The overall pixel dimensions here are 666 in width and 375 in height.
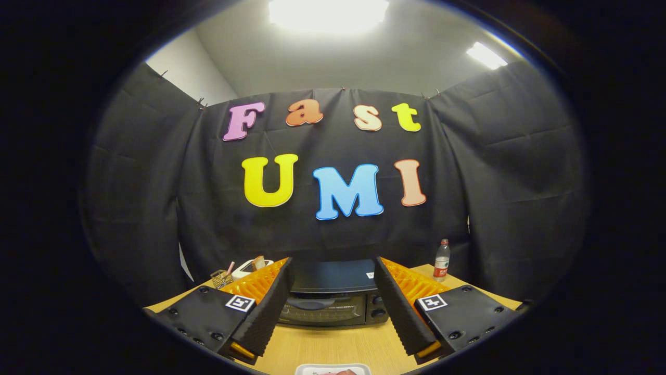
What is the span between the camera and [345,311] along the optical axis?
32.4cm

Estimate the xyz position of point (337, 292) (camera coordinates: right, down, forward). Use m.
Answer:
(0.001, 0.255, 0.326)

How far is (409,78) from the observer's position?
5.041 ft

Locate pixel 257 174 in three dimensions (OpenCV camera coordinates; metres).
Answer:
(-0.432, -0.125, 0.851)

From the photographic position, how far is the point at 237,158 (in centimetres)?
85.8

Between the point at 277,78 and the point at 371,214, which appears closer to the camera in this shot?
the point at 371,214

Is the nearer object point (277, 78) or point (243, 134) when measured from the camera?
point (243, 134)

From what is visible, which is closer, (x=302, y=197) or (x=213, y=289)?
(x=213, y=289)

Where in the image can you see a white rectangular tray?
[333,369]

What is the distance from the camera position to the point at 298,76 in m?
1.687

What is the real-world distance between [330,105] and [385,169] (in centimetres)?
62.8

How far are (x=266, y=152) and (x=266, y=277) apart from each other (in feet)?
3.083

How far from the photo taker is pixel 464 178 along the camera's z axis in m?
0.838

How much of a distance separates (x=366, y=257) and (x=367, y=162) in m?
0.584

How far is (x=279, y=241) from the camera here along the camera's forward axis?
0.782 m

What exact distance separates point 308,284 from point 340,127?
0.951 meters

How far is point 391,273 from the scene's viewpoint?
0.110m

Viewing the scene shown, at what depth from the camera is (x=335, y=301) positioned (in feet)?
1.055
